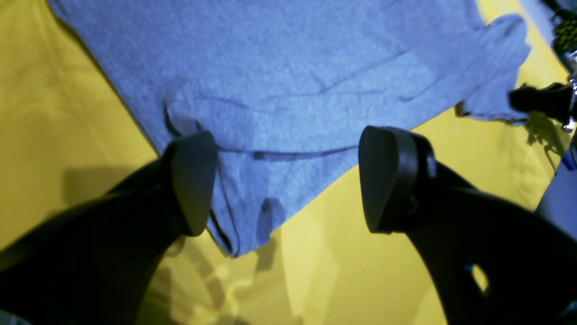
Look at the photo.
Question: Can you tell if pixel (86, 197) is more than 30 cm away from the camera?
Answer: No.

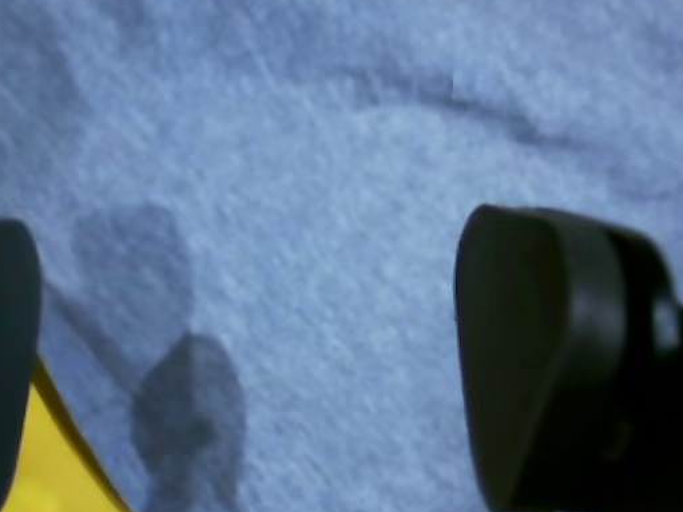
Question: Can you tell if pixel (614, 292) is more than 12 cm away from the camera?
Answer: No.

